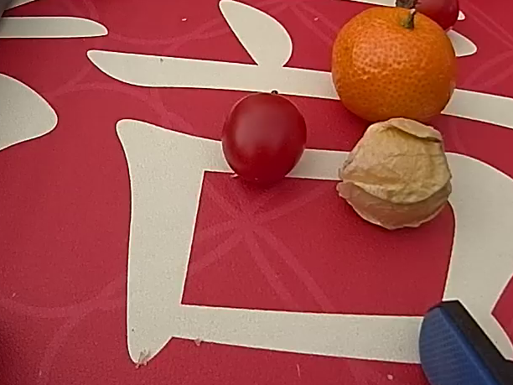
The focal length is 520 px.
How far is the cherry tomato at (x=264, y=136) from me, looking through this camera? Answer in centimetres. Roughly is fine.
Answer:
Estimated at 12 centimetres.
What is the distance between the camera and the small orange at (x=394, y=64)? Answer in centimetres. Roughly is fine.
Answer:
The small orange at (x=394, y=64) sits about 13 centimetres away.
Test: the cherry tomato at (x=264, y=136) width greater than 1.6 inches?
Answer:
No
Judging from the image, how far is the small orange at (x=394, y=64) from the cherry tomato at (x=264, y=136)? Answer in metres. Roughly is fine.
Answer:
Close to 0.04 metres.
